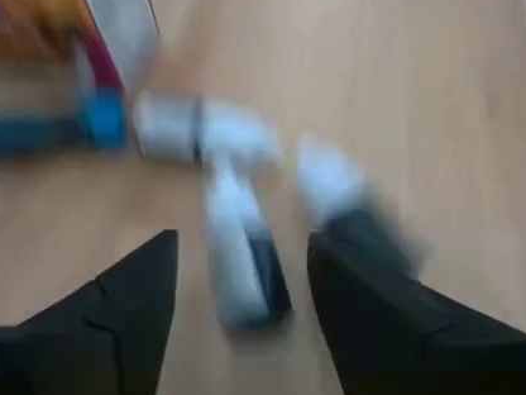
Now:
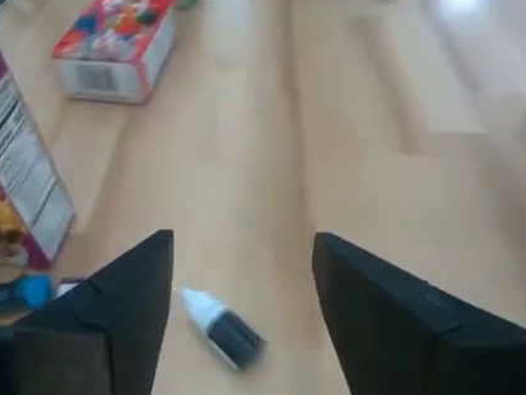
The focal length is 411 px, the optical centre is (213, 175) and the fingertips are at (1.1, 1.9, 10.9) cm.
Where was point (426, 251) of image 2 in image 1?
out of view
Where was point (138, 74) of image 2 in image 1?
out of view
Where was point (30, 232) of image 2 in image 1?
[98, 28]
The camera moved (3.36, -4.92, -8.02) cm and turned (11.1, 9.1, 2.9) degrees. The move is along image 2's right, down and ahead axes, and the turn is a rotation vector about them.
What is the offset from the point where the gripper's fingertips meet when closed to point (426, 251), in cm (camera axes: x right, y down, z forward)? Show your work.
Same point in image 1: out of view, so can't triangulate
Depth by eye ≈ 23.5 cm
Right of the camera = (x - centre x) * depth / focal length = (426 - 213) * 23.5 / 411 = 12.2 cm
Down from the camera = (y - centre y) * depth / focal length = (251 - 175) * 23.5 / 411 = 4.3 cm
Offset = (right, down, depth) - fingertips = (12.2, 4.3, 23.5) - (1.1, 1.9, 10.9) = (11.1, 2.4, 12.6) cm
Would the fingertips close on that exact spot? no
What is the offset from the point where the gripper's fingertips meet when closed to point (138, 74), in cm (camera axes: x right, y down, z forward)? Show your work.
Same point in image 1: out of view, so can't triangulate
Depth by eye ≈ 31.5 cm
Right of the camera = (x - centre x) * depth / focal length = (138 - 213) * 31.5 / 411 = -5.7 cm
Down from the camera = (y - centre y) * depth / focal length = (74 - 175) * 31.5 / 411 = -7.7 cm
Offset = (right, down, depth) - fingertips = (-5.7, -7.7, 31.5) - (1.1, 1.9, 10.9) = (-6.8, -9.6, 20.6) cm
Would the fingertips close on that exact spot? no
